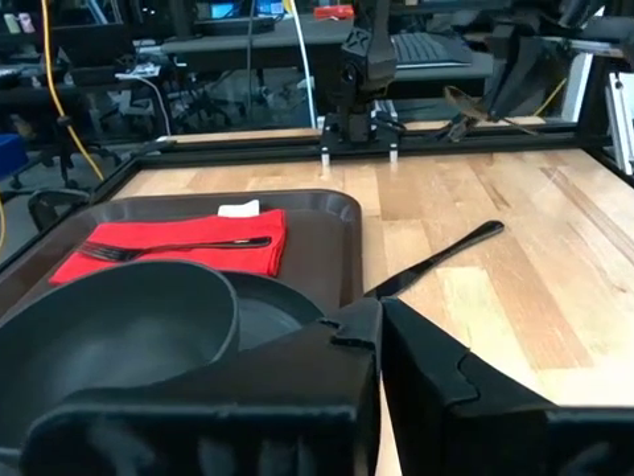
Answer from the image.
Quick one: depth of the point at <45, 93>? Report lengths in m.
Roughly 1.831 meters from the viewpoint.

Quick one: depth of the point at <252, 66>? Report lengths in m.
Roughly 0.982 meters from the viewpoint.

Quick one: depth of the point at <131, 226>? Report lengths in m.
Roughly 0.517 meters from the viewpoint.

Quick one: depth of the point at <624, 239>? Report lengths in m.
Roughly 0.434 meters from the viewpoint.

Quick one: depth of the point at <182, 41>? Report lengths in m.
Roughly 1.029 meters from the viewpoint.

Quick one: depth of the point at <494, 355>? Report lengths in m.
Roughly 0.318 meters from the viewpoint.

Depth reading at the point at <280, 258>? Report lengths in m.
It's roughly 0.450 meters from the lens.

